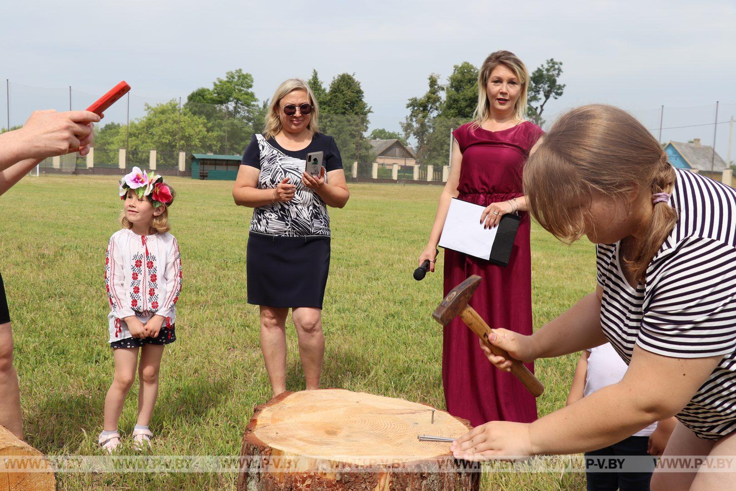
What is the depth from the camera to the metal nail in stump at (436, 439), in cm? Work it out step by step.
Edges: (417, 437), (455, 439)
True size parallel to the image plane: about 14.1 cm
Apparent size = sqrt((455 - 417)^2 + (439 - 437)^2) = 38 px
Focal length: about 620 px
Distance = focal length * true size / apparent size = 620 * 14.1 / 38 = 230.1 cm
